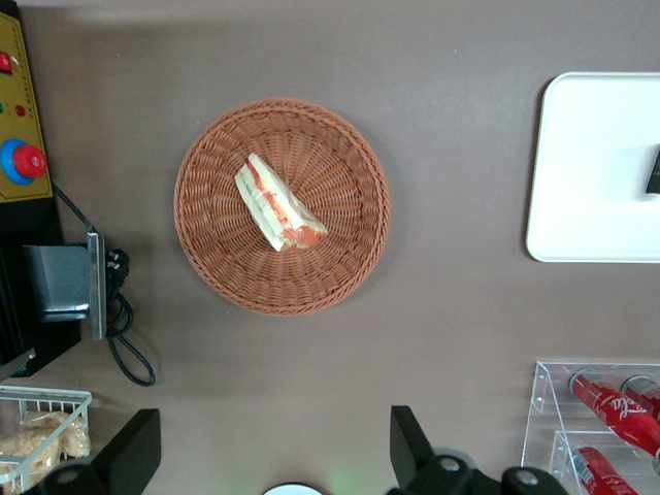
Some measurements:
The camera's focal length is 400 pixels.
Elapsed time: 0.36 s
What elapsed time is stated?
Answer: 0.36 s
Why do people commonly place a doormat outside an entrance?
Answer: A doormat allows people to wipe dirt and moisture from their shoes before entering.
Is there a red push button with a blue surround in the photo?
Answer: Yes, a red button with a blue surround is visible on a yellow panel.
i need the depth for the spot at 630,294
Answer: About 61.8 cm
Can you tell me which is farther away, the point located at 279,204 or the basket located at 352,263?
Answer: The basket
What's the range from the camera to the spot at 23,238?
Answer: About 52.1 cm
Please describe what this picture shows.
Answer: A grey surface is seen from above, holding a round woven basket with a wrapped sandwich, a white tray, red cans and bottles in a clear container, a white basket with packaged food, and a black and yellow control box, with dark gripper parts at the bottom edge.
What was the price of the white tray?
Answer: The photo cannot show that.
